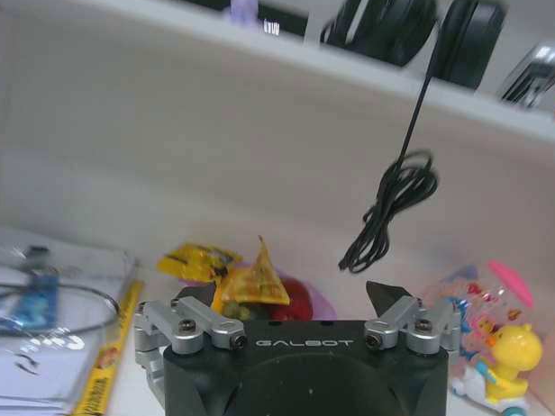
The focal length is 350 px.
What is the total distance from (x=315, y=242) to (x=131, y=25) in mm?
378

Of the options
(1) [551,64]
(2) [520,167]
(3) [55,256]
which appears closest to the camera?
(1) [551,64]

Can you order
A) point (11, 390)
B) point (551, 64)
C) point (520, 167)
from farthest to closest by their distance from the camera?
1. point (520, 167)
2. point (551, 64)
3. point (11, 390)

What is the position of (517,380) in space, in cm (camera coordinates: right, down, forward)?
(29.4, 21.1, 43.0)

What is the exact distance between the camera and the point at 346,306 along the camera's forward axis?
22.94 inches

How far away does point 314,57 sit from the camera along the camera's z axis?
0.921 feet

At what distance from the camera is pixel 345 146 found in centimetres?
52.1

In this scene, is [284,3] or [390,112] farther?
[284,3]

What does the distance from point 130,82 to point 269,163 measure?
228 millimetres

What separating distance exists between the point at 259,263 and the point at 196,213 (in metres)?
0.15

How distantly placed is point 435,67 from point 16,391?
1.446 feet

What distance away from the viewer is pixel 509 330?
0.43 m

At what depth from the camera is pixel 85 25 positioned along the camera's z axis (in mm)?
399

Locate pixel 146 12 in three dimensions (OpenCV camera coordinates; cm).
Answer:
(-10.1, -15.1, 26.9)

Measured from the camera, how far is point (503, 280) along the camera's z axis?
0.47 metres

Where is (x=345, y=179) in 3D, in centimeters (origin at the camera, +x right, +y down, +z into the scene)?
(10.2, -4.3, 53.4)

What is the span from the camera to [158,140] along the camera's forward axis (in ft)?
1.69

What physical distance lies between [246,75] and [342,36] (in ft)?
0.48

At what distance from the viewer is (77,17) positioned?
0.36m

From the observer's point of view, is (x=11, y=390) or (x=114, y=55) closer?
(x=11, y=390)

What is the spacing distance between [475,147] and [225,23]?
401mm

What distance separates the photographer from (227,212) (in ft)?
1.78
